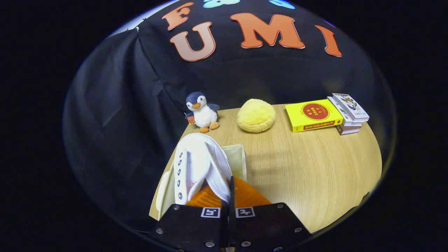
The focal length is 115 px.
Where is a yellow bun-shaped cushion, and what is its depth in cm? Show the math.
Position in the image: (256, 115)
Edges: (239, 109), (273, 123)
Span in the image = √((273 − 239)² + (123 − 109)²) = 37 px
Physical span ≈ 15.3 cm
Distance from the camera = focal length × physical span ÷ span in the image = 115 × 15.3 ÷ 37 = 47.6 cm
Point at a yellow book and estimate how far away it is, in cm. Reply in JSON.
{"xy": [312, 114], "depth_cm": 40.5}
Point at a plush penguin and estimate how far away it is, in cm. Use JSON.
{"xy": [202, 112], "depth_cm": 53.0}
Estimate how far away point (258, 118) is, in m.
0.43
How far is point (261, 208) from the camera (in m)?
0.07
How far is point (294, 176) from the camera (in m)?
0.30
